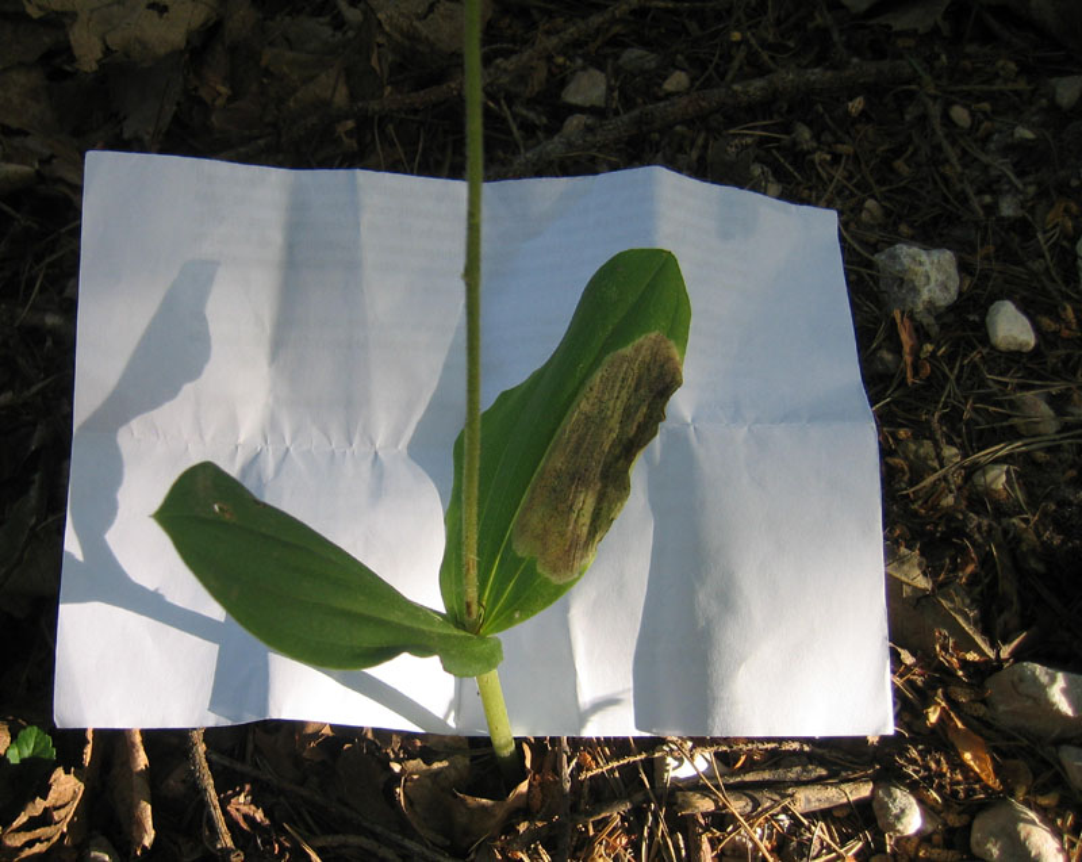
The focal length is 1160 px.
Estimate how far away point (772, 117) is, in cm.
49.6
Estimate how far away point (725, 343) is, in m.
0.45
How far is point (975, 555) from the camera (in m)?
0.43
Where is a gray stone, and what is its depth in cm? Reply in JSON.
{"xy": [917, 278], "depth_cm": 45.8}
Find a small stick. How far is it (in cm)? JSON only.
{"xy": [709, 104], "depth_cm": 48.9}
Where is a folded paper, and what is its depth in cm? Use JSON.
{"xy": [379, 424], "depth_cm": 44.4}
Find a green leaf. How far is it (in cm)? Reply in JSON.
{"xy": [570, 441], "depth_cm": 34.4}
